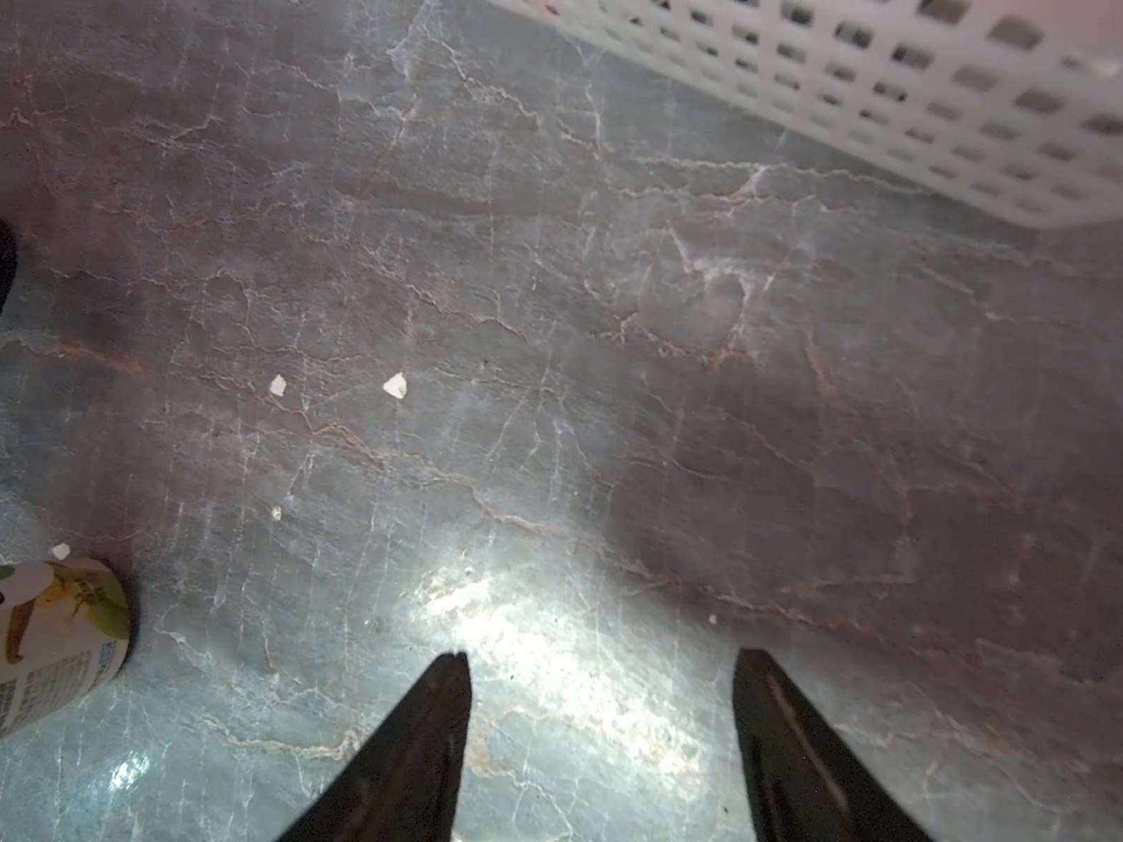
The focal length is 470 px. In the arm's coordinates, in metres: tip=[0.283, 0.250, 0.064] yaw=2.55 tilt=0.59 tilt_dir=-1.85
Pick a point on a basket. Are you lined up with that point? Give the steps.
Basket: at (1060, 89)
Going straight down, the gripper lands at: (632, 605)
Error right in the picture ≈ 0.077 m
Error up in the picture ≈ 0.097 m
Picture right, in the arm's axes = (cos(yaw), sin(yaw)) = (cos(2.55), sin(2.55)) = (-0.830, 0.558)
Picture up, in the arm's axes = (-sin(yaw), cos(yaw)) = (-0.558, -0.830)
Move = error right * picture right + error up * picture up = 0.077 * (-0.830, 0.558) + 0.097 * (-0.558, -0.830) = (-0.118, -0.038) m
Target = tip + move = (0.283, 0.250) + (-0.118, -0.038) = (0.165, 0.212) m
Length of the move = sqrt((-0.118)^2 + (-0.038)^2) = 0.124 m
Lined up (within 0.02 m)? 0.124 >= 0.02, so no
